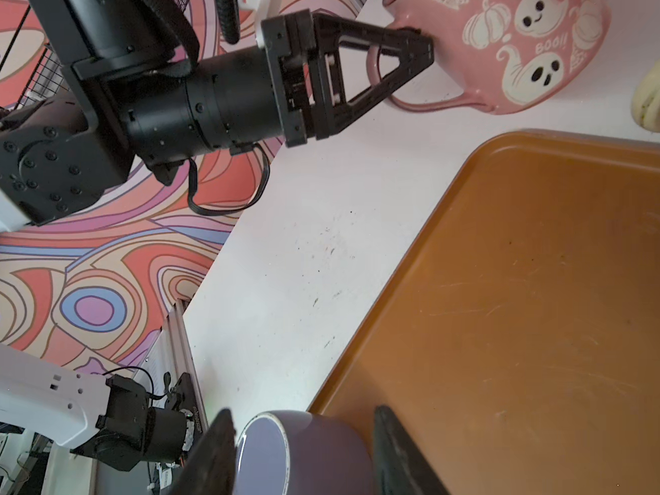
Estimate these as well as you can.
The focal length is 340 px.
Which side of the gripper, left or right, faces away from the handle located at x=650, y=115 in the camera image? left
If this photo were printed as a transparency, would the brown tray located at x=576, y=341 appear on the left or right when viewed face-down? left
